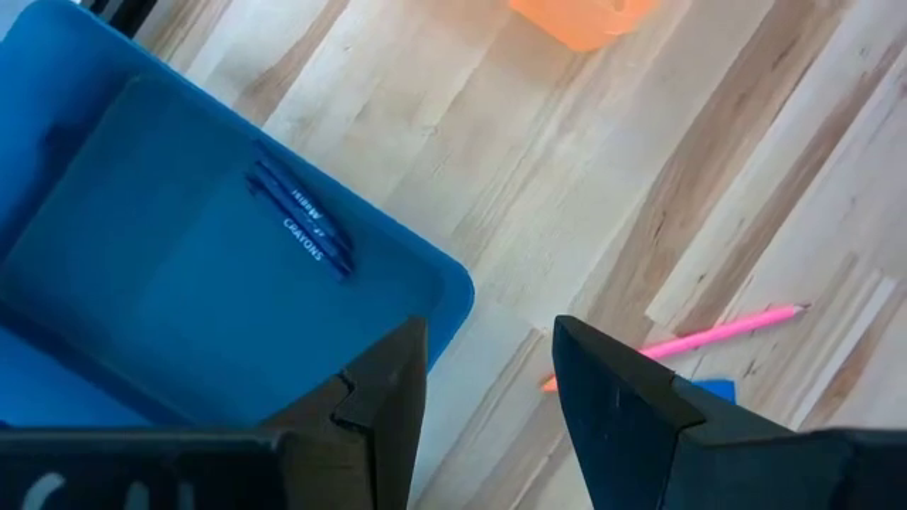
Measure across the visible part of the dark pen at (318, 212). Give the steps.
True size ≈ 8.4 cm
Edges: (258, 150), (352, 248)
Apparent size = √((352 − 258)² + (248 − 150)²) = 136 px
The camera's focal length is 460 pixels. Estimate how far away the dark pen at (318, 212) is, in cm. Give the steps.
Depth = focal length × true size ÷ apparent size = 460 × 8.4 ÷ 136 = 28.4 cm
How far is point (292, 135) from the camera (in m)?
0.288
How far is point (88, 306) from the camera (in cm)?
28.3
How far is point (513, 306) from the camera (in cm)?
29.7
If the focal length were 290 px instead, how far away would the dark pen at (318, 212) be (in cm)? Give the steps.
Depth = focal length × true size ÷ apparent size = 290 × 8.4 ÷ 136 = 17.9 cm
